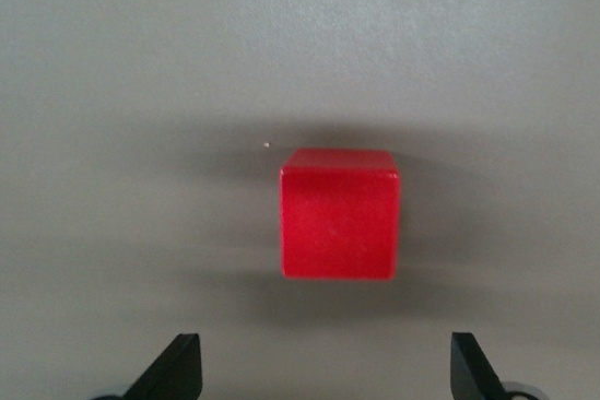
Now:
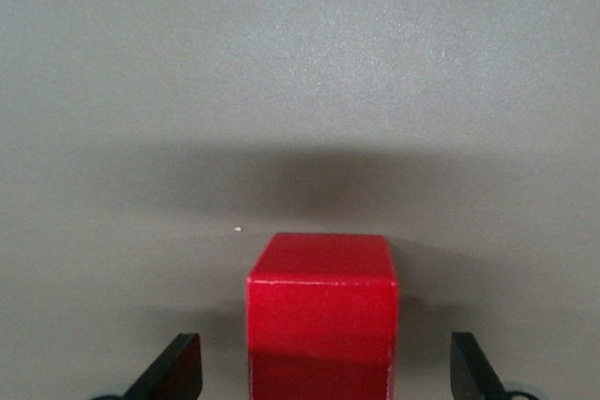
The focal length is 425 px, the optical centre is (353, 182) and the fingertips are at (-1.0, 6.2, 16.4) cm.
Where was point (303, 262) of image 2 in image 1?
[323, 160]
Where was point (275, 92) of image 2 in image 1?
[298, 27]
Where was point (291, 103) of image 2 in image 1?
[311, 36]
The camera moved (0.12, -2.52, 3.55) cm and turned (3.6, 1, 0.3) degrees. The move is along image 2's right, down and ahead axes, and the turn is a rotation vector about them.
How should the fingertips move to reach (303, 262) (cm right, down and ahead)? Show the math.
In image 1: (323, 160)
Lens distortion: small
Without the rotation = (323, 160) rotated by (-3.6, -1, -0.3) degrees = (316, 187)
Parallax in y = 187 - 262 = -75 px
Pixels from centre = 187 - 182 = 5 px
Depth = (focal length · move down - pixels from centre · move ahead) / parallax = (425 · (-2.52) - 5 · 3.55) / (-75) = (-1071 - 17.75) / (-75) = -1088.75 / (-75) = 14.5 cm
Right of the camera = (x - centre x) · depth / focal length = (303 - 353) · 14.5 / 425 = -1.7 cm
Down from the camera = (y - centre y) · depth / focal length = (262 - 182) · 14.5 / 425 = 2.7 cm
From the fingertips = (right, down, depth) - fingertips = (-1.7, 2.7, 14.5) - (-1.0, 6.2, 16.4) = (-0.7, -3.5, -1.9) cm
Between the fingers? no
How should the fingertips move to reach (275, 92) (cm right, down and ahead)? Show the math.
In image 1: (298, 27)
Lens distortion: small
Without the rotation = (298, 27) rotated by (-3.6, -1, -0.3) degrees = (291, 57)
Parallax in y = 57 - 92 = -35 px
Pixels from centre = 57 - 182 = -125 px
Depth = (focal length · move down - pixels from centre · move ahead) / parallax = (425 · (-2.52) - (-125) · 3.55) / (-35) = (-1071 - (-443.75)) / (-35) = -627.25 / (-35) = 17.9 cm
Right of the camera = (x - centre x) · depth / focal length = (275 - 353) · 17.9 / 425 = -3.3 cm
Down from the camera = (y - centre y) · depth / focal length = (92 - 182) · 17.9 / 425 = -3.8 cm
From the fingertips = (right, down, depth) - fingertips = (-3.3, -3.8, 17.9) - (-1.0, 6.2, 16.4) = (-2.3, -10.0, 1.5) cm
Between the fingers? no
